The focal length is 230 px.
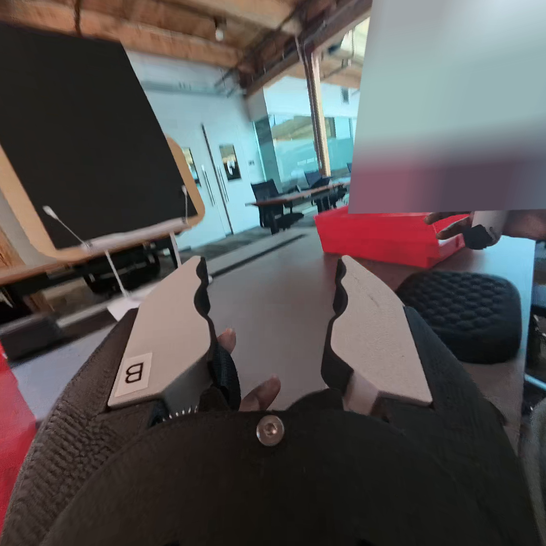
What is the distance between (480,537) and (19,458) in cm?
30.5

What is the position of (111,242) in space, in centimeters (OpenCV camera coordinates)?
(-32.6, -6.1, 46.3)

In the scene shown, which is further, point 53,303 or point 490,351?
point 53,303

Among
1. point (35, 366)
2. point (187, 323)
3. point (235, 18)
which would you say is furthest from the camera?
point (235, 18)

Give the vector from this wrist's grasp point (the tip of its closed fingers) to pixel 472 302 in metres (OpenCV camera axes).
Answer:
(0.235, 0.044, 0.126)

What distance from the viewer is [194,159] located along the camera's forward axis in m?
4.80

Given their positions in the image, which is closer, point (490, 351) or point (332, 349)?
point (332, 349)

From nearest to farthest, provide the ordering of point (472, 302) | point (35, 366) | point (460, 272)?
point (472, 302) < point (460, 272) < point (35, 366)

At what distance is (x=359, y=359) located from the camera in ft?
0.23

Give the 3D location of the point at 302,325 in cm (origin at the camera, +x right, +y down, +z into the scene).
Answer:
(4.2, 7.5, 32.8)

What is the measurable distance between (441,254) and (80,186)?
0.68 metres

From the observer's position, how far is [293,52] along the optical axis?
4.17 m

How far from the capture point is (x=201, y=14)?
11.206 ft

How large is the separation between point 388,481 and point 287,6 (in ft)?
18.08

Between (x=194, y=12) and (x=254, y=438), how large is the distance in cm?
517.8

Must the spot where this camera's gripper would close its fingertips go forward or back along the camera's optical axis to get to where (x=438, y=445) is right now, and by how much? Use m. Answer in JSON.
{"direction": "back", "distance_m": 0.093}

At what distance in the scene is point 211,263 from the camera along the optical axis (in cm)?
77.1

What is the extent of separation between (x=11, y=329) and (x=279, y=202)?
235.1cm

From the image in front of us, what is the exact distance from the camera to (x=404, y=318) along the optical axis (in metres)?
0.08

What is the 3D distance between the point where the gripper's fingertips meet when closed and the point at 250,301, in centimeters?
30.2

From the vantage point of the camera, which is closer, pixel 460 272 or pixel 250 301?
pixel 460 272

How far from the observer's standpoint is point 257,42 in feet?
14.27

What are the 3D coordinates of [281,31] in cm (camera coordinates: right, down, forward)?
(15.7, -437.0, 415.4)

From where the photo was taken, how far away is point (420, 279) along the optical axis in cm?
34.3

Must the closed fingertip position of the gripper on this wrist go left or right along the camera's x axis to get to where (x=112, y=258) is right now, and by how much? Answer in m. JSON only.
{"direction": "left", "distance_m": 1.102}

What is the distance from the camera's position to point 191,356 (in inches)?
2.74

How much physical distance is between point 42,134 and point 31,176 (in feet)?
0.29
